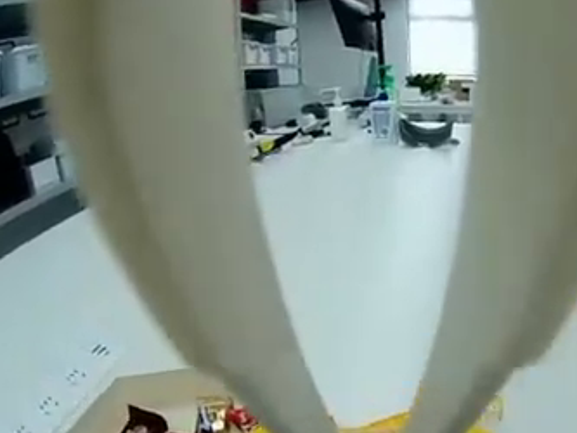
Operator: Estimate the distance between the camera and point (75,281).
Robot: Approximately 0.47 m.
Operator: If you measured straight from point (430,63) to point (269,28) with a ruler, what would you get?
Robot: Approximately 2.04 m.
Operator: Tell me how far it is between point (319,78) and point (255,63).
Robot: Approximately 1.01 m.
Operator: depth of point (170,366)
Robot: Approximately 0.29 m.
Operator: Distance between point (408,385) and point (170,366) please
Robot: Approximately 0.20 m.
Operator: I'd like the distance from the camera to point (430,63).
Robot: Approximately 4.11 m.
Operator: hey which is further back, point (255,63) or point (408,385)
Robot: Point (255,63).
Operator: From this vantage point, how far off is point (319,78)?
Robot: Approximately 4.29 m.
